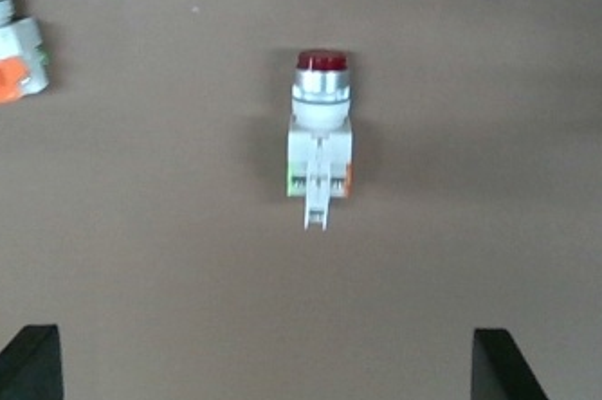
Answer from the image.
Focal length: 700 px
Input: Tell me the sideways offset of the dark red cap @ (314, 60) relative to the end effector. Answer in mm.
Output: Should be 12 millimeters to the right.
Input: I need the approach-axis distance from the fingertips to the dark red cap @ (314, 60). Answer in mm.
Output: 172 millimeters from the fingertips.
